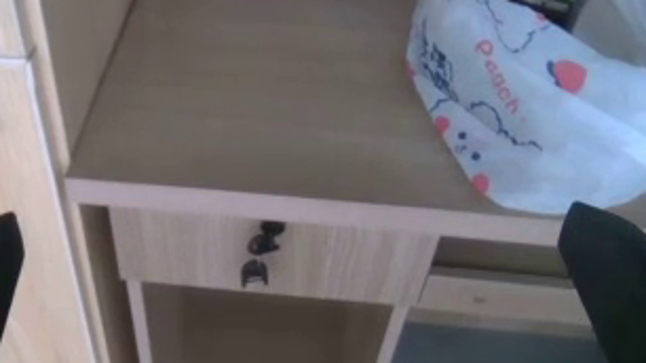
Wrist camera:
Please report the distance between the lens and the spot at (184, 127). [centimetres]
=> 58.2
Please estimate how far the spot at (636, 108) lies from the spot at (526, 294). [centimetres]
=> 19.0
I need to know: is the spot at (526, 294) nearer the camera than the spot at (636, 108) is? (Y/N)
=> N
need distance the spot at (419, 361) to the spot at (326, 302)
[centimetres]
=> 19.2
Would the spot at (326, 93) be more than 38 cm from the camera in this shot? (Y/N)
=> Y
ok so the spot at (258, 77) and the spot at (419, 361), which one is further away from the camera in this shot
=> spot at (419, 361)
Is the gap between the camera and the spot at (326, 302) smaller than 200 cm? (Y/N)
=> Y
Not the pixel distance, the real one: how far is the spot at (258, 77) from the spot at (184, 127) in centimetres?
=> 9.6
